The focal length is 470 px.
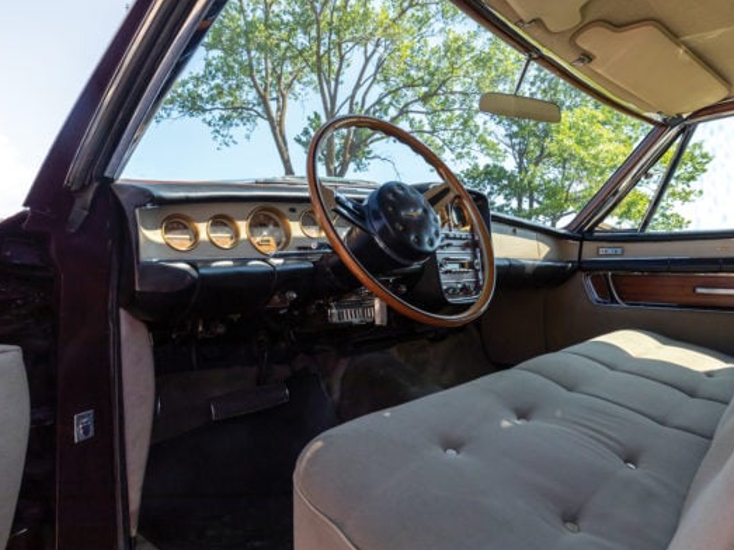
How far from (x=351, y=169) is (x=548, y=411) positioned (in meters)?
1.19

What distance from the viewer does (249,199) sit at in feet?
4.92

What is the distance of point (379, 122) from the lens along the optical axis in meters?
1.36

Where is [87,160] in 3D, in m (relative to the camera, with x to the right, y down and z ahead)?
(-0.58, -0.24, 1.07)

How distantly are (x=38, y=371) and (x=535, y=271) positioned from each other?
6.09 feet

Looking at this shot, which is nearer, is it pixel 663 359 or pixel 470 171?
pixel 663 359

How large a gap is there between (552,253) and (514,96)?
86 cm

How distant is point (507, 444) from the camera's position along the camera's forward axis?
2.81 feet

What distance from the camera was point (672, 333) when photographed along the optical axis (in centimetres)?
197

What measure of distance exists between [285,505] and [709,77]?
7.39ft

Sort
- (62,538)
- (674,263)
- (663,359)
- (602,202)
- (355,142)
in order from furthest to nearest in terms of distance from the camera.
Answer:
(602,202) → (674,263) → (355,142) → (663,359) → (62,538)

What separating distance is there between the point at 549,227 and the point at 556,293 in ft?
1.19

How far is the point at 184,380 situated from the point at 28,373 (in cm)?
76

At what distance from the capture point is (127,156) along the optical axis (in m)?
1.13

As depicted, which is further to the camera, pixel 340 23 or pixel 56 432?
pixel 340 23

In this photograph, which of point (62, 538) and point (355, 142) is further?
point (355, 142)

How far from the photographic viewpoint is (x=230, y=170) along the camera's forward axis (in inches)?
66.4

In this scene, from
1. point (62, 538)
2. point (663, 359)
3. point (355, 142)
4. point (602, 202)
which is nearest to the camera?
point (62, 538)

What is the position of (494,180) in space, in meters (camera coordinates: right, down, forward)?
(0.64, -0.47, 2.28)

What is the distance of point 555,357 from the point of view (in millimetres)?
1354

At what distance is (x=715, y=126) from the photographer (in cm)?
208

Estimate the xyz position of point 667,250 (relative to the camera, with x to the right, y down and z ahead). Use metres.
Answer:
(1.38, -0.11, 2.04)

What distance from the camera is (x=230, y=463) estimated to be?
1.76m
